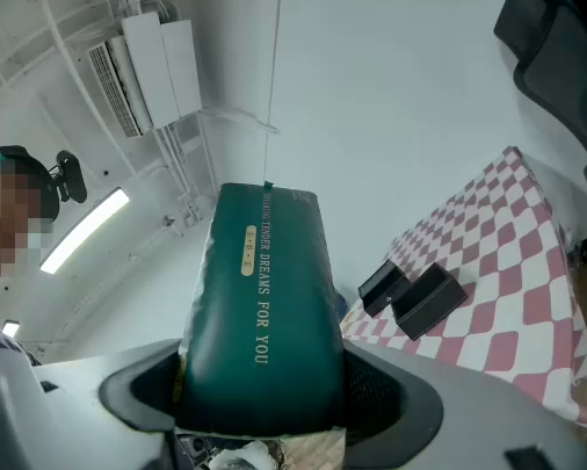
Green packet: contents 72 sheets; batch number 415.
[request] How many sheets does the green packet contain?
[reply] The green packet contains 72 sheets.
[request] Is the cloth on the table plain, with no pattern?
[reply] No, the cloth has a checkered pattern.
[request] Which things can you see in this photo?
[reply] I can see a green packet, black gripper jaws, open black boxes, a checkered tablecloth, ceiling lights, and part of a dark chair.
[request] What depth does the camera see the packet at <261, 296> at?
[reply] 9.3 centimeters
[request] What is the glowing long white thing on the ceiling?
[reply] It is a ceiling light.
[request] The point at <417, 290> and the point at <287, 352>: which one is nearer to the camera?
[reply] The point at <287, 352>
